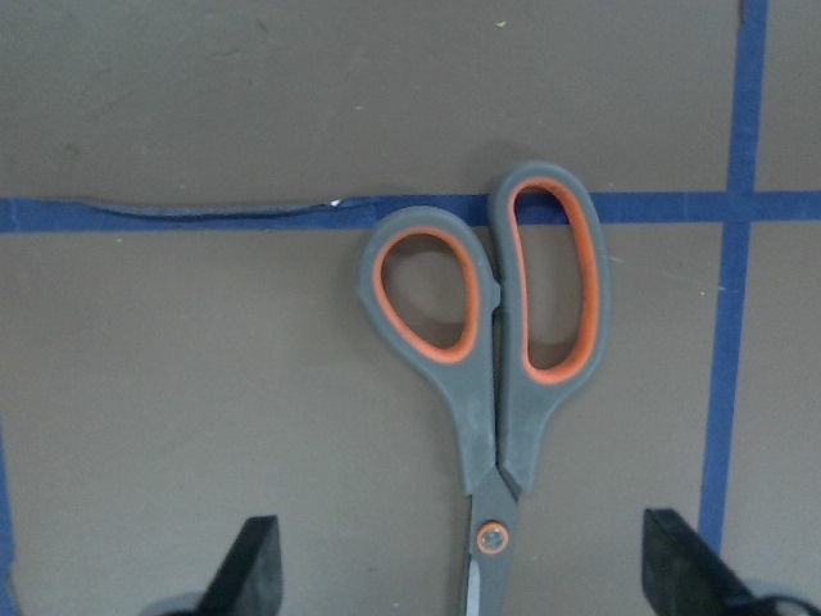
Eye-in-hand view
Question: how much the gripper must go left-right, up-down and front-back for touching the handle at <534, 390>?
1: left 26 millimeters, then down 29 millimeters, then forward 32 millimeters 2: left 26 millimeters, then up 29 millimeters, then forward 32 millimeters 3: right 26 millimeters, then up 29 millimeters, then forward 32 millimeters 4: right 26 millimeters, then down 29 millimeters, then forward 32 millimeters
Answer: 3

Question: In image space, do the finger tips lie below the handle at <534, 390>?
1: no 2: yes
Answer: 2

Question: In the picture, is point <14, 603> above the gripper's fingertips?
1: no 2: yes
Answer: 1

